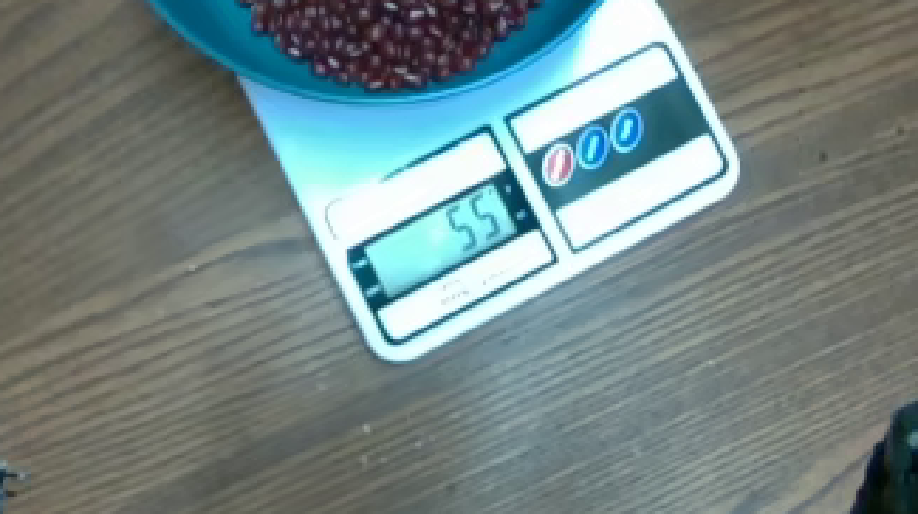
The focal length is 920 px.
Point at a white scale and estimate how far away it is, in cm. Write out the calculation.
Position in the image: (484, 190)
Opposite edges: (310, 230), (679, 45)
Size in the image = √((679 − 310)² + (230 − 45)²) = 413 px
Physical size ≈ 15.3 cm
Depth = focal length × physical size / size in the image = 920 × 15.3 / 413 = 34.1 cm
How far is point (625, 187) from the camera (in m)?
0.338
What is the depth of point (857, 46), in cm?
36.9
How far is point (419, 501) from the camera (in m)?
0.328
